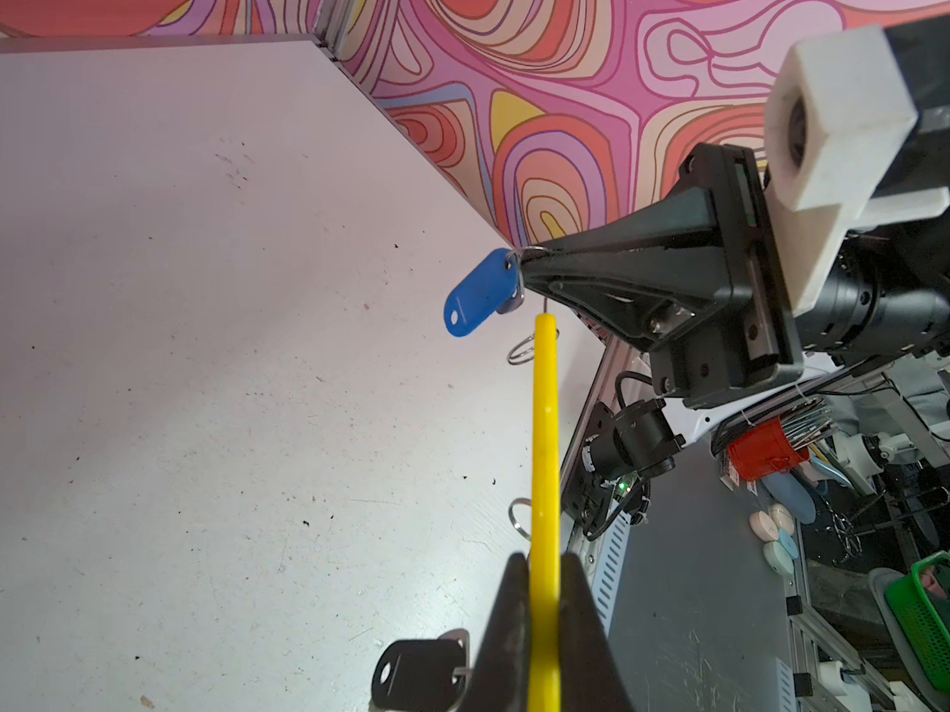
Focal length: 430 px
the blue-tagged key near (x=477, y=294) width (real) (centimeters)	2.2
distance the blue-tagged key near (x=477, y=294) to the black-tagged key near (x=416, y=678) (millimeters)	324
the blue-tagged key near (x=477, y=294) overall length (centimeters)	4.3
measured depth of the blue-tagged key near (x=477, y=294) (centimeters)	18.2
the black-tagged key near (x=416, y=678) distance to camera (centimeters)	34.3
